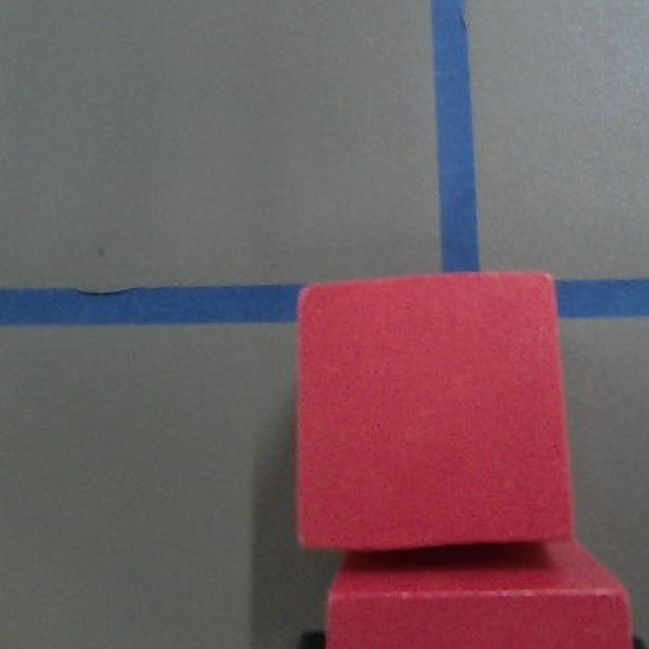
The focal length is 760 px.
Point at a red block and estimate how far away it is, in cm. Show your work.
Location: (432, 437)
Endpoints: (422, 277), (437, 545)
Size in the image = √((437 - 422)² + (545 - 277)²) = 268 px
Real size ≈ 5.0 cm
Depth = focal length × real size / size in the image = 760 × 5.0 / 268 = 14.2 cm
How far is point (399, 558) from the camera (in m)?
0.14
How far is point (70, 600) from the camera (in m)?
0.18
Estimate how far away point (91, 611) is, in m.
0.18
